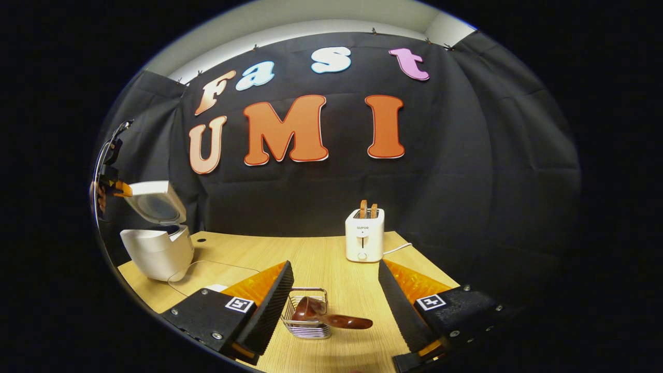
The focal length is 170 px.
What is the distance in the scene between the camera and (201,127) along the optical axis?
620 millimetres

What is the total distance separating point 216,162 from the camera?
629mm

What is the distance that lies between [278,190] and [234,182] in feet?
0.731

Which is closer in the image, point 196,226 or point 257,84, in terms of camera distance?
point 257,84

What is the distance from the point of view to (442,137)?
0.546m

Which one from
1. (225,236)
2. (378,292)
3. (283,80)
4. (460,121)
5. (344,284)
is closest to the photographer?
(378,292)

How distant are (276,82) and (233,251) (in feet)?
2.850

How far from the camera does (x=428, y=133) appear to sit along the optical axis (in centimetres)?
57.0

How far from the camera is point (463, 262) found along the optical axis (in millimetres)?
468

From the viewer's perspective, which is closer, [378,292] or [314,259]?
[378,292]

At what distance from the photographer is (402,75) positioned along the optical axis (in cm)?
51.6

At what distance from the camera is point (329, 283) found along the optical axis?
1.284 ft

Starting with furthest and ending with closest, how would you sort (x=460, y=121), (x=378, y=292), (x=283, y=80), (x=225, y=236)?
1. (x=225, y=236)
2. (x=283, y=80)
3. (x=460, y=121)
4. (x=378, y=292)

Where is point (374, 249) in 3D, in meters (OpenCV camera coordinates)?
(0.129, 0.210, 0.473)

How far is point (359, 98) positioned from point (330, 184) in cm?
40.9

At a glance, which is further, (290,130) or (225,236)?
(225,236)

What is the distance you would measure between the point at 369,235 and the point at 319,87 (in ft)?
2.168

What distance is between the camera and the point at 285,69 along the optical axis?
0.557m

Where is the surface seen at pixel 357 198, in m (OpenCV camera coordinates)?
(0.100, 0.036, 0.661)

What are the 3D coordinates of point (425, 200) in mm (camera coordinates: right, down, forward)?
(396, 48, 629)

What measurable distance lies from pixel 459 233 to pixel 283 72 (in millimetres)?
1111

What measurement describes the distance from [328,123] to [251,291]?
61.9 centimetres

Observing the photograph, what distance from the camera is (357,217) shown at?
56.0 centimetres
